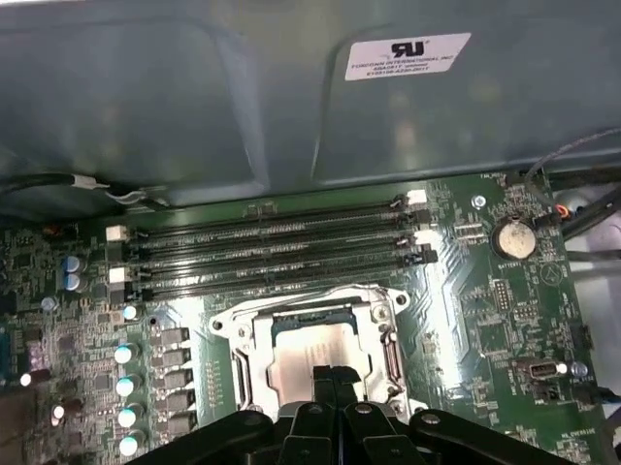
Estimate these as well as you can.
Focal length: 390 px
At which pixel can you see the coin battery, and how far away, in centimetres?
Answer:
x=513, y=239, 20 centimetres
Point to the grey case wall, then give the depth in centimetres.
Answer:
x=195, y=96, 11 centimetres
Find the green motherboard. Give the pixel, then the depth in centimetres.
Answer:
x=485, y=311, 20 centimetres
